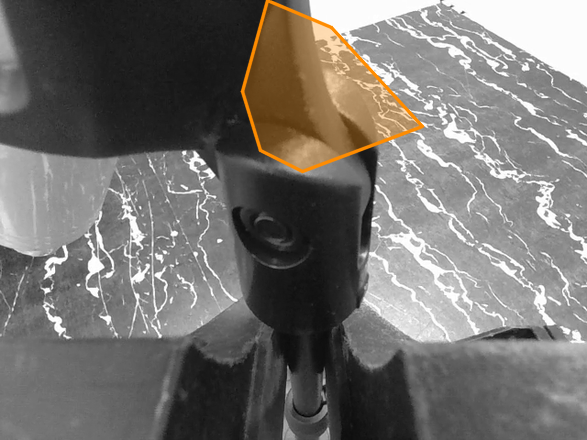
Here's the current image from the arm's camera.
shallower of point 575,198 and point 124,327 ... point 124,327
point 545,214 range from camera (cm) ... 41
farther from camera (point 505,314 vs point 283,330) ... point 505,314
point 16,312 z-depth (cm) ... 36
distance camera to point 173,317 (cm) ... 36
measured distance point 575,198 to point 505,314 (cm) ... 18
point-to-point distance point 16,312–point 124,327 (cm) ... 10
